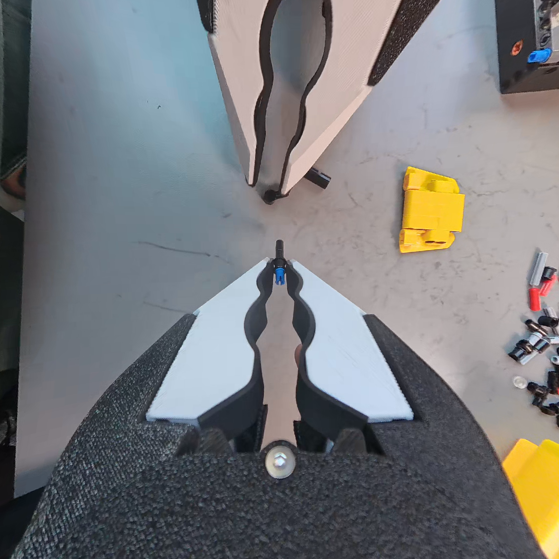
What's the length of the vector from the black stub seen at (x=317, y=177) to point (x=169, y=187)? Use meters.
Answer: 0.090 m
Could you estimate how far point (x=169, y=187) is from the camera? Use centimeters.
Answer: 16.6 cm
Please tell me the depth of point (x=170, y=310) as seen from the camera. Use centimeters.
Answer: 16.8 cm
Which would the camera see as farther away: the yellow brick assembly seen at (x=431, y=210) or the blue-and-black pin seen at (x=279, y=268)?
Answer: the yellow brick assembly
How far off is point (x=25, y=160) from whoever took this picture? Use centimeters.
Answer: 16.2 cm
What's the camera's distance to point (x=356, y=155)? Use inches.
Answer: 6.9 in
